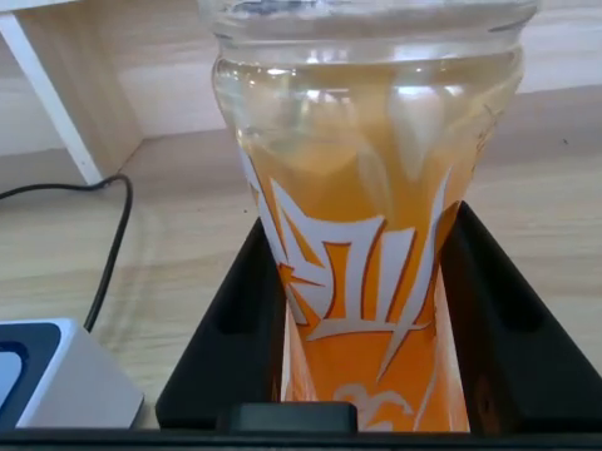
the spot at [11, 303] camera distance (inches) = 11.5
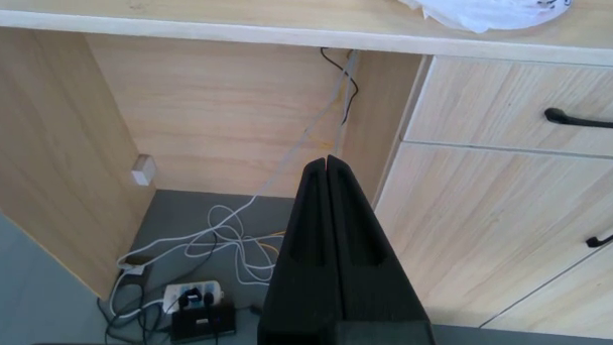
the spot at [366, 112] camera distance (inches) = 27.4
